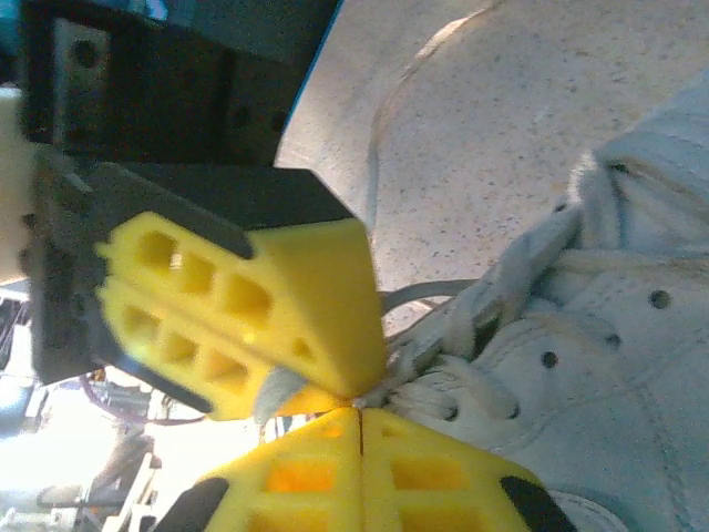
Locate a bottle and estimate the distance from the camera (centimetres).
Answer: not found
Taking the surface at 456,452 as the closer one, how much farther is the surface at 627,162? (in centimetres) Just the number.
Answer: 2.7
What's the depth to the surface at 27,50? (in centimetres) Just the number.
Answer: 9.8
